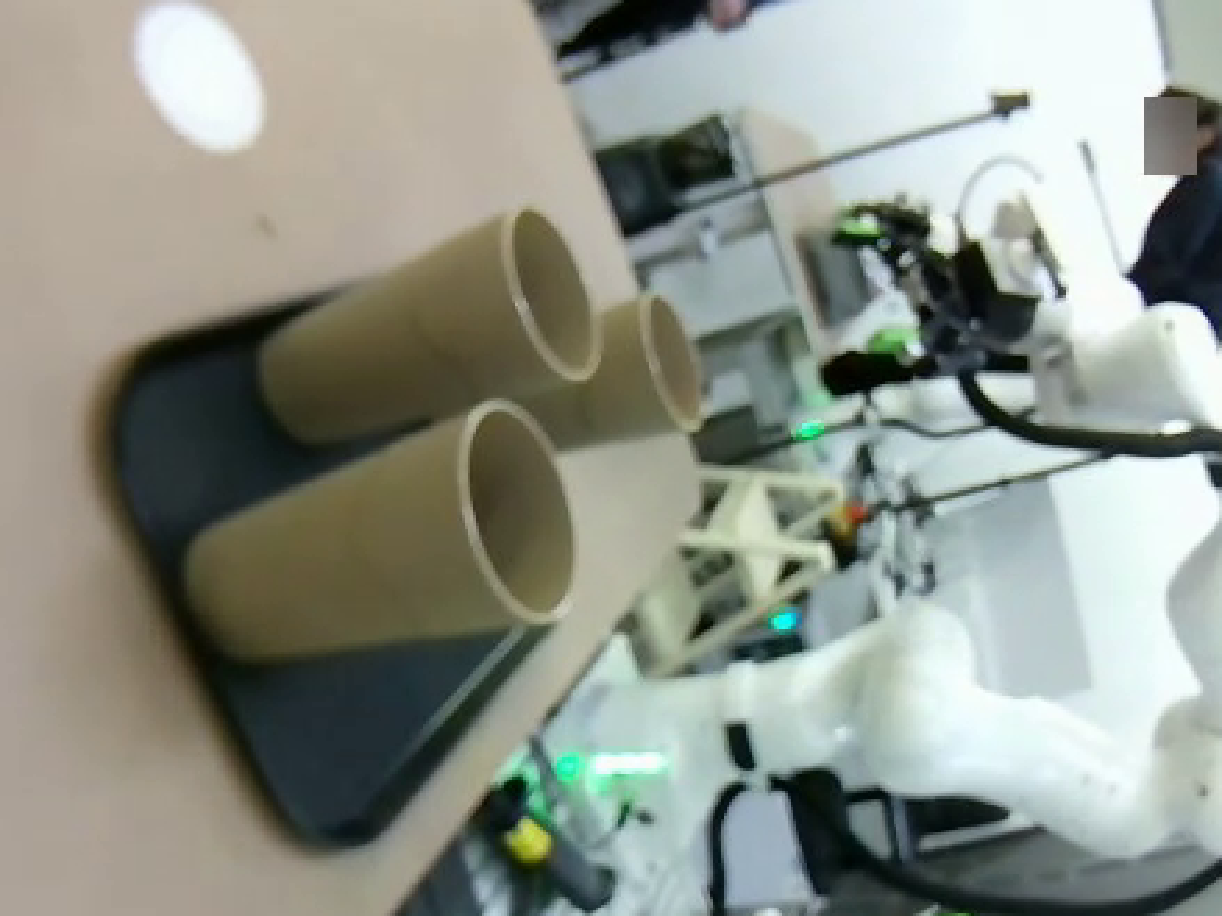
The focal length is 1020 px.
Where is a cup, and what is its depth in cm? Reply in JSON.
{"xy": [480, 321], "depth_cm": 42.6}
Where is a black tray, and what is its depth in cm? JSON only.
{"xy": [343, 733], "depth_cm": 50.8}
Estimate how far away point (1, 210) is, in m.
0.37
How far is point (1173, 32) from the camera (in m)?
2.65
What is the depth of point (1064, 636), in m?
2.33
